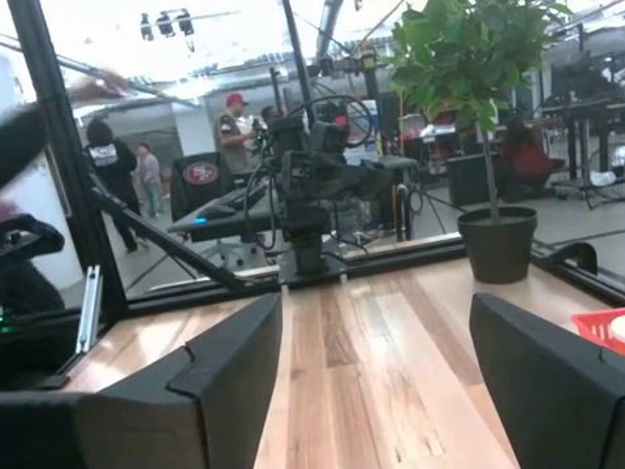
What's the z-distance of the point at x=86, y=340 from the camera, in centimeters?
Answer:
67.1 centimetres
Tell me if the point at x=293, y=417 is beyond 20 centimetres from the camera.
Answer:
Yes
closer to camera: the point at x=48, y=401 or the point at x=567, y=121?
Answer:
The point at x=48, y=401
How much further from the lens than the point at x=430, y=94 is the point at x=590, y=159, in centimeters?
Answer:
334.4 centimetres
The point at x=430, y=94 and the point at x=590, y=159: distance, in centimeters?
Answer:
422.4 centimetres
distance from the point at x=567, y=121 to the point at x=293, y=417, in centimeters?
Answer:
456.1 centimetres
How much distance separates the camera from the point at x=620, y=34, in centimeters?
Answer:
405.4 centimetres
